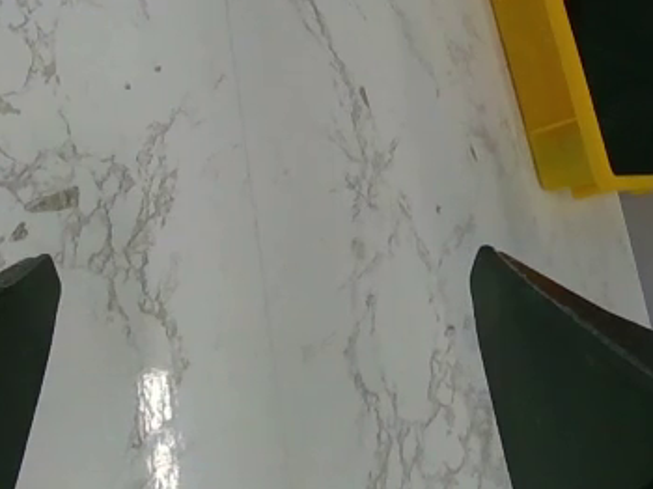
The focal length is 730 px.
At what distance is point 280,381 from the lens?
0.370 metres

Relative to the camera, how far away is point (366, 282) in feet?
1.430

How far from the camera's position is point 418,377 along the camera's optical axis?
45.3 centimetres

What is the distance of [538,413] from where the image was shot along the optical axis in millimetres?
120

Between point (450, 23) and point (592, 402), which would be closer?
point (592, 402)

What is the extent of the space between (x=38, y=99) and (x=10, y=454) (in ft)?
0.699

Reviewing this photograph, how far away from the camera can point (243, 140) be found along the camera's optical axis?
38.4 cm

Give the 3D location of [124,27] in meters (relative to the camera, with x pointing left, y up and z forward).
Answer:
(0.098, 0.105, 0.341)

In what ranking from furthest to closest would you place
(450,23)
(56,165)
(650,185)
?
1. (650,185)
2. (450,23)
3. (56,165)

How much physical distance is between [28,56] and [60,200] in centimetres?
6.4

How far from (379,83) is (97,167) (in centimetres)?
23.6

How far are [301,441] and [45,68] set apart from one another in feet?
0.708

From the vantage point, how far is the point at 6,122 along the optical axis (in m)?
0.286

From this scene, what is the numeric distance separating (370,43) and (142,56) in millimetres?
197

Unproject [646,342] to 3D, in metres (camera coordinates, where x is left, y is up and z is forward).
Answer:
(-0.042, -0.013, 0.102)

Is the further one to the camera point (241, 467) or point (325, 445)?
point (325, 445)

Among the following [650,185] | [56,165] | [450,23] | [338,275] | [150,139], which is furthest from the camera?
[650,185]

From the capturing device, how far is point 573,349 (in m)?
0.105

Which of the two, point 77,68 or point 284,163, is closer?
point 77,68

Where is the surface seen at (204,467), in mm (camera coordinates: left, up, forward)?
(54, -97, 325)

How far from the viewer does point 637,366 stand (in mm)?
93

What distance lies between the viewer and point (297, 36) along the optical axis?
43.8 centimetres

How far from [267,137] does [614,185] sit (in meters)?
0.328
